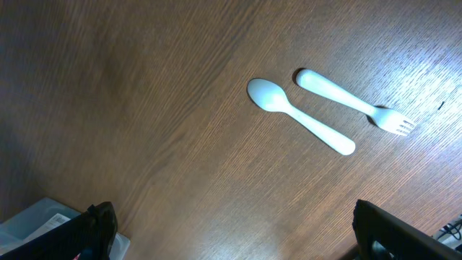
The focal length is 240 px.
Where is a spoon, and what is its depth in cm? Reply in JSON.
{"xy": [267, 94], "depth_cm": 28.2}
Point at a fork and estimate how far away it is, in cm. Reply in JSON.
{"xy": [392, 121], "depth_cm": 27.7}
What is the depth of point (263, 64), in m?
0.281
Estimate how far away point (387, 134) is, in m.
0.294
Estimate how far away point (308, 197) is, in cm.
33.6
